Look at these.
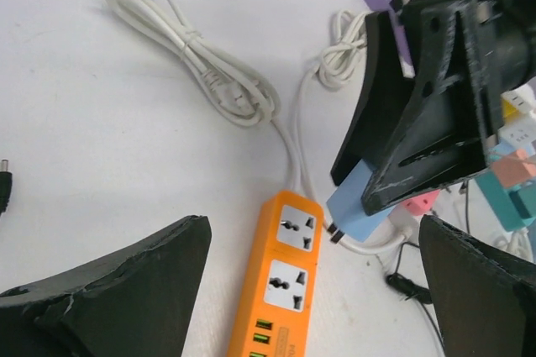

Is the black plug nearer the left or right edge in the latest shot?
left
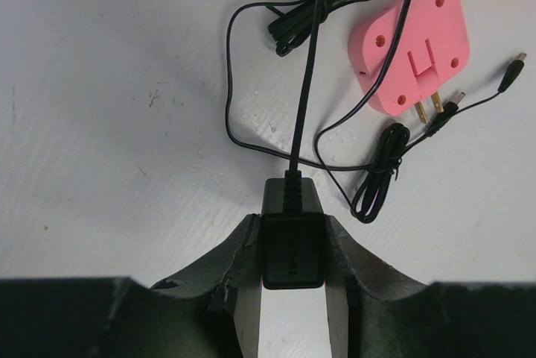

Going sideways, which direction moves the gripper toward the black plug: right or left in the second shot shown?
right
